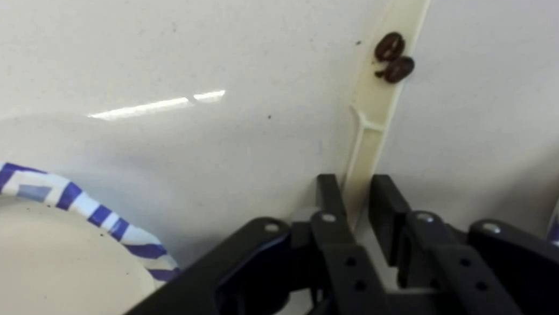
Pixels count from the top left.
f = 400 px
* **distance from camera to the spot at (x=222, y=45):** 151mm.
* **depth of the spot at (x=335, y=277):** 91mm.
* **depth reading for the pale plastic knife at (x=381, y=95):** 158mm.
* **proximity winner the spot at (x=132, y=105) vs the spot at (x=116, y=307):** The spot at (x=132, y=105).
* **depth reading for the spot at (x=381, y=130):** 163mm.
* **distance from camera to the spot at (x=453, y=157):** 168mm.
